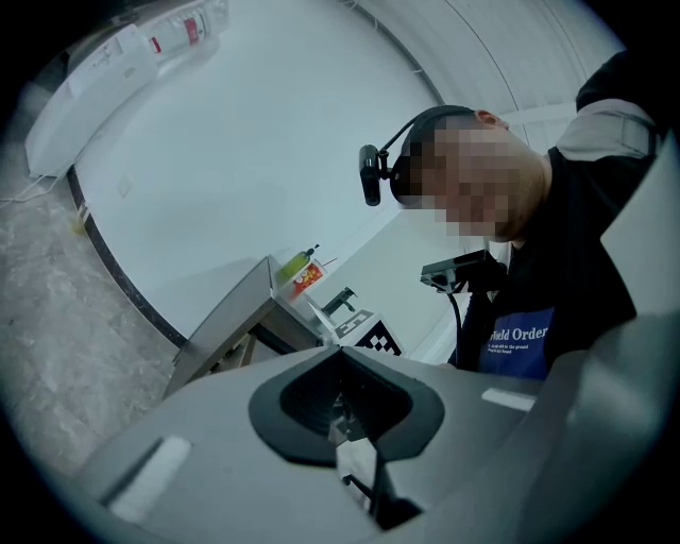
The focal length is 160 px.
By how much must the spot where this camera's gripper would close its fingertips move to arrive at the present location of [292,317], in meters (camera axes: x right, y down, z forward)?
(-0.098, 0.038, 0.185)

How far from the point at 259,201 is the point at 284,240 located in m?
0.23

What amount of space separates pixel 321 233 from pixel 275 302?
62.1cm

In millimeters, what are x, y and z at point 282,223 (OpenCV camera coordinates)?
(-284, -227, 752)

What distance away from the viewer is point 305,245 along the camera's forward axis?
0.82 m

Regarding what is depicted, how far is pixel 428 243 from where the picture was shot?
1.47 m

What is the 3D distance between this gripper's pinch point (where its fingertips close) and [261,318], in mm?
226

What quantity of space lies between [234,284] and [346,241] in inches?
25.15

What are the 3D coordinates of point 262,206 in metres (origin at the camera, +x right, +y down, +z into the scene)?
(-0.366, -0.301, 0.697)

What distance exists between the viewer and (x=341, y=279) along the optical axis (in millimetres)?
1125

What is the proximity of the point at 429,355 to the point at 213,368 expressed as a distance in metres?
2.18

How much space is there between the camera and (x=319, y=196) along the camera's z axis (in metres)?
0.80

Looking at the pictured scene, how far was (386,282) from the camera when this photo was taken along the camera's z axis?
1312 mm

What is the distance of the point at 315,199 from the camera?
79.2 cm

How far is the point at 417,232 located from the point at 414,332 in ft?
3.69

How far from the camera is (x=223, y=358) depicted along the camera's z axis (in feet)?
0.83

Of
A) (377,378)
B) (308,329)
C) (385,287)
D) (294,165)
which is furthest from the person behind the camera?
(385,287)

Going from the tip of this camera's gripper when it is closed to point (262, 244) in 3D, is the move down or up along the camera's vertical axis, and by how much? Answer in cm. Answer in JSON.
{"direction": "up", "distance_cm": 17.4}

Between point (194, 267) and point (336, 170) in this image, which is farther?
point (336, 170)

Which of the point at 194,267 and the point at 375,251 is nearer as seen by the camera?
the point at 194,267

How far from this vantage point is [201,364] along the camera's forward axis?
0.799 feet

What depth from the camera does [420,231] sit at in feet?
4.52

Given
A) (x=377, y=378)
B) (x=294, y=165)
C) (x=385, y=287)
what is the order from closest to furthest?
(x=377, y=378) → (x=294, y=165) → (x=385, y=287)

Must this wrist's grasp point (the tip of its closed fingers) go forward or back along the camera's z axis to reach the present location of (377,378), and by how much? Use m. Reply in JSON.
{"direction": "back", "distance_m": 0.042}

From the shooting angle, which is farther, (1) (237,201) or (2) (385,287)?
(2) (385,287)

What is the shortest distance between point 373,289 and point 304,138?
3.677ft

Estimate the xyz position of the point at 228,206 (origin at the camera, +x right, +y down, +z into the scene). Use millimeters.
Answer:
(-513, -293, 632)
